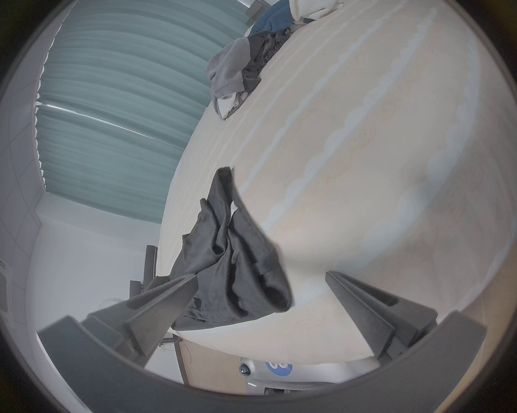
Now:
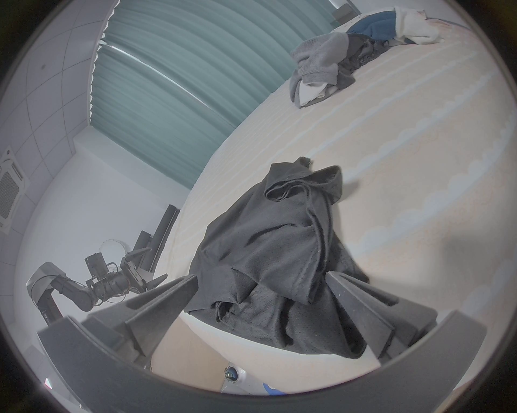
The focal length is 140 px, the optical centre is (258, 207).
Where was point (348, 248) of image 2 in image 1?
[261, 228]
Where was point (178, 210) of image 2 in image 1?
[156, 248]
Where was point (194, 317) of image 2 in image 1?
[193, 330]
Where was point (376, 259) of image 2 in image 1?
[279, 229]
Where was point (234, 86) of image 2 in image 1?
[171, 111]
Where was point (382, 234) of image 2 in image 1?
[279, 208]
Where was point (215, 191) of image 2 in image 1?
[178, 217]
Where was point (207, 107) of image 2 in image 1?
[151, 138]
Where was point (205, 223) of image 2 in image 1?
[178, 249]
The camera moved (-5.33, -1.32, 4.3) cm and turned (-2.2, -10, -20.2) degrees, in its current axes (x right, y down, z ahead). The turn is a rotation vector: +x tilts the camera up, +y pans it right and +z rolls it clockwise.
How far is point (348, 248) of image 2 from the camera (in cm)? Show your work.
In image 1: (261, 228)
Lens distortion: too large to triangulate
Estimated depth ≈ 10.1 cm
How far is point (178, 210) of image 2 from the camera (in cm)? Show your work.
In image 1: (156, 248)
Lens distortion: too large to triangulate
Estimated depth ≈ 233.5 cm
